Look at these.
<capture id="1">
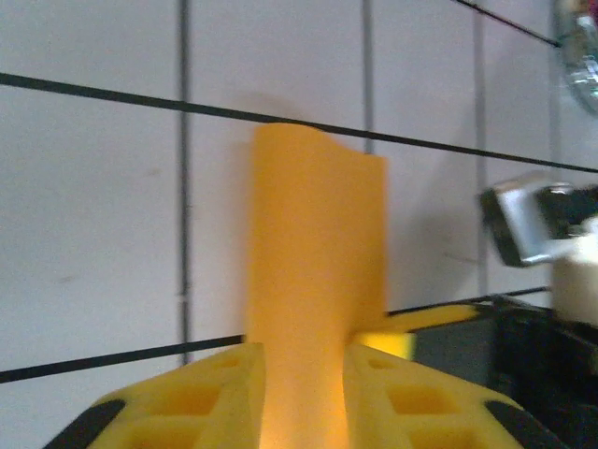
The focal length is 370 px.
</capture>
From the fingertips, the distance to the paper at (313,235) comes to 0.10 m.
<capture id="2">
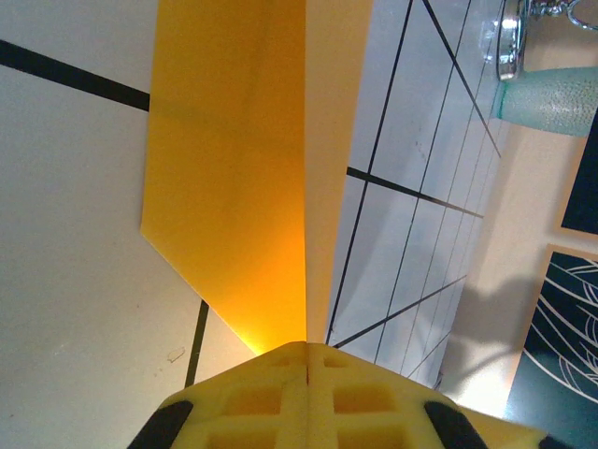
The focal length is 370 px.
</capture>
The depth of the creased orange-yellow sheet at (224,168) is 0.11 m.
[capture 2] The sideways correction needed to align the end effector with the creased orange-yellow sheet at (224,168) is 0.02 m to the left.
